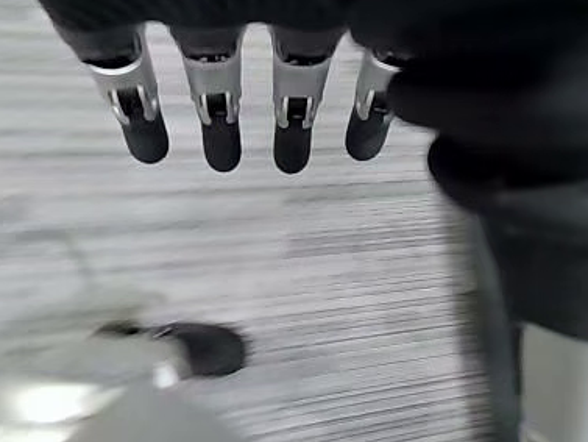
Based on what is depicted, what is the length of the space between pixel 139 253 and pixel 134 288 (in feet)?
0.145

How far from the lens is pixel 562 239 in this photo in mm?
51

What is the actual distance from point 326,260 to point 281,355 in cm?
14.7

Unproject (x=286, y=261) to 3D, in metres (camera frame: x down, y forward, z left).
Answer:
(0.057, 0.667, 0.011)

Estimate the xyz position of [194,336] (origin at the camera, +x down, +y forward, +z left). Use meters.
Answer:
(0.142, 0.582, 0.122)

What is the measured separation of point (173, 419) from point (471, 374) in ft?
1.859

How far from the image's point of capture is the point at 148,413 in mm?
279

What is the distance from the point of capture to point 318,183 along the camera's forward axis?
70.4 centimetres

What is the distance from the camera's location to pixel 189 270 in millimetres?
628

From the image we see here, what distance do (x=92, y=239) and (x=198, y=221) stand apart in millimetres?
133

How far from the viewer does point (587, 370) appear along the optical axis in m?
0.059

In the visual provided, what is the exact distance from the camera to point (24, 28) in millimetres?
635

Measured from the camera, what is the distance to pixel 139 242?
0.619 m

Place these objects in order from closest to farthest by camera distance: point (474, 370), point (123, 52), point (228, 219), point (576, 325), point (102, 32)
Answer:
point (576, 325)
point (102, 32)
point (123, 52)
point (228, 219)
point (474, 370)

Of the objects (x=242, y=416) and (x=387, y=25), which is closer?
(x=387, y=25)

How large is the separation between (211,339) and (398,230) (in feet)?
1.051

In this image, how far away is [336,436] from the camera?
638mm

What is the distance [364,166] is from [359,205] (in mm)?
60

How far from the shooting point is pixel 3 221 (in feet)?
1.908

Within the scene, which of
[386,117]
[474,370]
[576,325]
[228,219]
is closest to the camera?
[576,325]

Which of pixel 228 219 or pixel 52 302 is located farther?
pixel 228 219

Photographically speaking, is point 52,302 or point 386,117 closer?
point 386,117

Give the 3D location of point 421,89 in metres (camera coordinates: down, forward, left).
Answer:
(-0.017, 0.066, -0.017)
